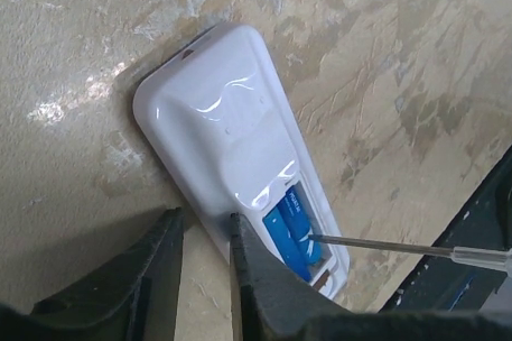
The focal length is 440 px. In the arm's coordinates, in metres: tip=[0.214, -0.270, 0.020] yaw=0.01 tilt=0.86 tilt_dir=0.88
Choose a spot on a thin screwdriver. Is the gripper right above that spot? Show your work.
Thin screwdriver: at (491, 259)
Spot straight below the gripper: (204, 222)
Gap right in the image ≈ 0.057 m
Gap up in the image ≈ -0.003 m
Image right, in the arm's axes = (cos(yaw), sin(yaw)) = (cos(0.01), sin(0.01)) = (1.000, 0.010)
Image up, in the arm's axes = (-sin(yaw), cos(yaw)) = (-0.010, 1.000)
Move = gap right × image right + gap up × image up = 0.057 × (1.000, 0.010) + (-0.003) × (-0.010, 1.000) = (0.057, -0.002) m
Goal = tip + move = (0.214, -0.270) + (0.057, -0.002) = (0.271, -0.272) m
Length of the move = √(0.057² + (-0.002)²) = 0.057 m
Lined up (within 0.02 m)? 0.057 ≥ 0.02, so no
